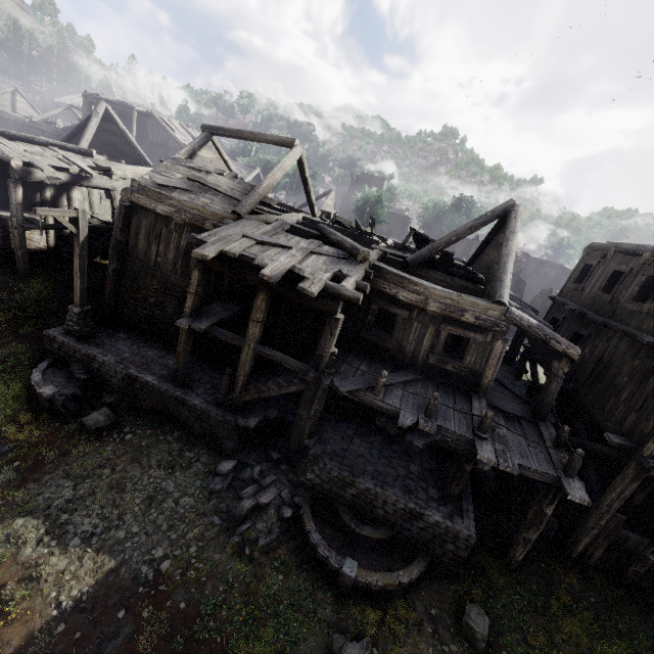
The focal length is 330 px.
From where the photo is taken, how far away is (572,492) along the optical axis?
26.2 ft

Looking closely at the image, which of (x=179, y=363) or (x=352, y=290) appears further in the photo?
(x=179, y=363)

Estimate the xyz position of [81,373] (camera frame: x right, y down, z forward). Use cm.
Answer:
(-873, 165, 1161)

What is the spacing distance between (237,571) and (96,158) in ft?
70.9

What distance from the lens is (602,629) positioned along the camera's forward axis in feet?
29.0

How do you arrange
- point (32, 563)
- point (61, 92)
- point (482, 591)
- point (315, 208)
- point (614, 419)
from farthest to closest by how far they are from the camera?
point (61, 92), point (315, 208), point (614, 419), point (482, 591), point (32, 563)

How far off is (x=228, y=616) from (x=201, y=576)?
1112 millimetres

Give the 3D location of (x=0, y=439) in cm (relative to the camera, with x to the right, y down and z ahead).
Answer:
(-973, 336, 974)

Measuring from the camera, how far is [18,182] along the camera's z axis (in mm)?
13883

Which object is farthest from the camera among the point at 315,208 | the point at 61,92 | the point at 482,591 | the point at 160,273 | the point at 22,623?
the point at 61,92

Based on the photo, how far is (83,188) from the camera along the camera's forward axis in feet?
60.1

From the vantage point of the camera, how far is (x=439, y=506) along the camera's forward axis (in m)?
9.43

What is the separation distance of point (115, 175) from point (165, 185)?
311 inches

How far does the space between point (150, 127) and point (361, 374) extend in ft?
138

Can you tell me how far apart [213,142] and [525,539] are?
19.8 meters

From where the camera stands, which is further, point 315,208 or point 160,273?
point 315,208

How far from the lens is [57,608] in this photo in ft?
23.2

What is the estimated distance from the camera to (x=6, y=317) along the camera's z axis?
13867 millimetres

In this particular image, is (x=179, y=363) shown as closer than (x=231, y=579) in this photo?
No

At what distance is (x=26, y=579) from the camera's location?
732 centimetres

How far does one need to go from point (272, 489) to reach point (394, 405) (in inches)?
174

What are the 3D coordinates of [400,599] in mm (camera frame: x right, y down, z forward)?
(1840, 6858, 8234)

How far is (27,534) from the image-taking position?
788 centimetres
